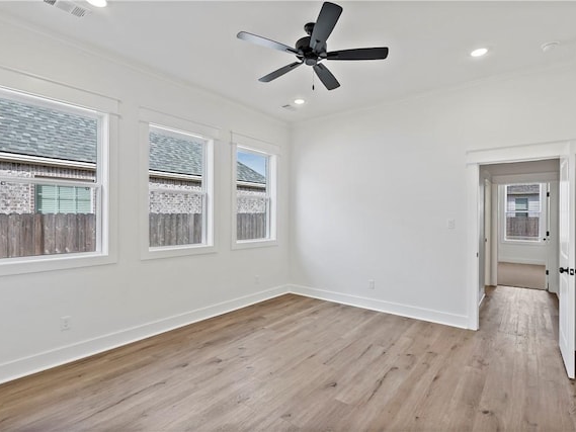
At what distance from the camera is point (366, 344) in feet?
11.7

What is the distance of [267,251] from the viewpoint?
17.9 ft

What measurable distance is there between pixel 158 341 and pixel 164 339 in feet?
0.23

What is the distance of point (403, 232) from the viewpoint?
453 centimetres

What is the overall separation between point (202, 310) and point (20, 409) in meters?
2.09

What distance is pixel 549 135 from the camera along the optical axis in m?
3.46

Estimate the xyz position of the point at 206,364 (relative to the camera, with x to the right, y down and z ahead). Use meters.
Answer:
(-0.77, 1.40, 3.14)

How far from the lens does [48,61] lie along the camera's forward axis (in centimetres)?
313

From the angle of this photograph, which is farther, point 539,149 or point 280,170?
point 280,170

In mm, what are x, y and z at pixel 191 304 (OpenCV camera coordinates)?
(-1230, 1132, 4307)

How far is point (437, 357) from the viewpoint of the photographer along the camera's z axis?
3.21 m

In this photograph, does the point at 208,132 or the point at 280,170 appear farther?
the point at 280,170

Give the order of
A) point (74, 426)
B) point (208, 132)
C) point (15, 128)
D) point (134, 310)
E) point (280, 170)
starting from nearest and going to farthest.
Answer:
point (74, 426)
point (15, 128)
point (134, 310)
point (208, 132)
point (280, 170)

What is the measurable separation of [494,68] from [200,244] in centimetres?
413

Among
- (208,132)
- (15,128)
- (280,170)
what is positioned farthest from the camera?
(280,170)

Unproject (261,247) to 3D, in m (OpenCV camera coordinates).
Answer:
(-0.42, 0.50, 5.33)

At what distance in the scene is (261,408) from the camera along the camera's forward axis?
8.11ft

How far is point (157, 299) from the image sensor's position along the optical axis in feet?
13.0

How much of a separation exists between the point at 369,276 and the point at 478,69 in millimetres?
2977

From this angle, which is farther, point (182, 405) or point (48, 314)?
point (48, 314)

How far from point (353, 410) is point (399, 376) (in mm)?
663

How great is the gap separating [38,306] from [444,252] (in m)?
4.41

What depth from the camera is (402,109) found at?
14.9 feet
